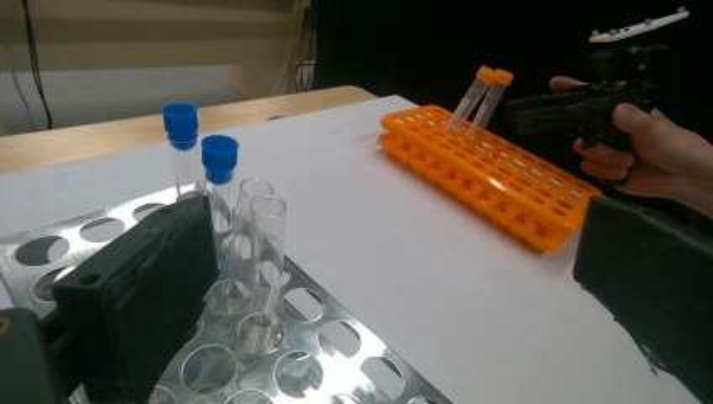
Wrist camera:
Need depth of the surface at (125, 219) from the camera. 183 mm
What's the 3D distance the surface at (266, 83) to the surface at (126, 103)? 680 mm
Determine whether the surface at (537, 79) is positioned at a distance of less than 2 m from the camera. yep
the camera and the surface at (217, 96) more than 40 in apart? yep
